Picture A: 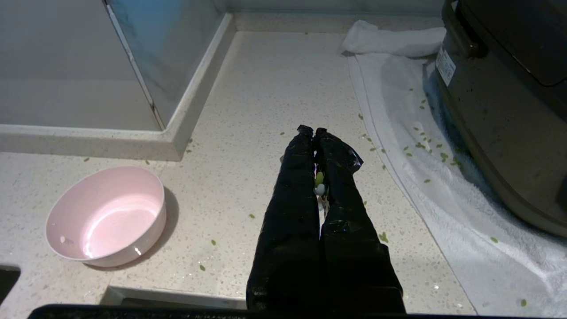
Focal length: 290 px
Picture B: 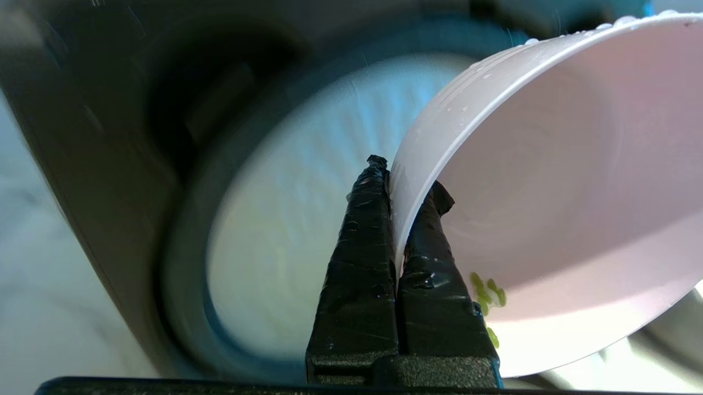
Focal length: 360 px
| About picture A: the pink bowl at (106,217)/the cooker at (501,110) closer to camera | The cooker. |
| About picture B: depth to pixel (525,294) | 159 millimeters. |
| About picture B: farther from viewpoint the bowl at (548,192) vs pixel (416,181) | The bowl at (548,192). |
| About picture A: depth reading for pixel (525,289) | 288 millimeters. |
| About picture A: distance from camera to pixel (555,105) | 236 millimeters. |
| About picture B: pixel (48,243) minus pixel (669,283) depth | 198 millimeters. |
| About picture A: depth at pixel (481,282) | 296 millimeters. |
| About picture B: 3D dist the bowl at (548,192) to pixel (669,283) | 56 millimeters. |
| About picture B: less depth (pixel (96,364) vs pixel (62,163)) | Pixel (62,163). |
